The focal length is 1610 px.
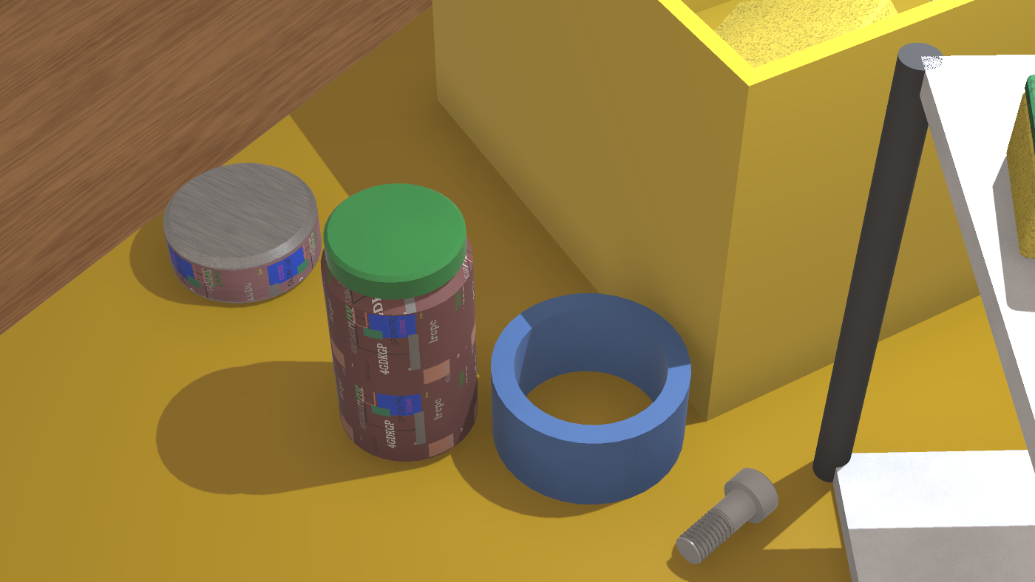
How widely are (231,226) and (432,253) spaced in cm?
19.6

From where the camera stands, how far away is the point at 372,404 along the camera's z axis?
778 mm

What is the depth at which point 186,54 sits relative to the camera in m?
2.375

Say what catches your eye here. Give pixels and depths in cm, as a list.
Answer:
- bolt (730, 514): 76.6 cm

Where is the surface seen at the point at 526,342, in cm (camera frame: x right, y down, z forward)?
(0.4, 2.6, 81.3)

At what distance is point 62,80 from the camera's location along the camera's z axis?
2333 millimetres

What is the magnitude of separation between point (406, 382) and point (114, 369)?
0.187m

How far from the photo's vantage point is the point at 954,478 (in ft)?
2.589

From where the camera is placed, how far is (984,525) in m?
0.770

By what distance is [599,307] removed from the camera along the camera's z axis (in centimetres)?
82.1

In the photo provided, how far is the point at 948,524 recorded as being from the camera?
0.771 metres

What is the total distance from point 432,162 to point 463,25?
0.089 m

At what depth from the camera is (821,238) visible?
2.543 feet

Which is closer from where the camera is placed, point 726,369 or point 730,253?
point 730,253

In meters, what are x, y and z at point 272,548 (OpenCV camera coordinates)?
(-0.118, 0.124, 0.777)

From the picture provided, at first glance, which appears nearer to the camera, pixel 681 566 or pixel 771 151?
pixel 771 151

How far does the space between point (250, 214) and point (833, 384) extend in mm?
335

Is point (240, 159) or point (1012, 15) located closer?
point (1012, 15)
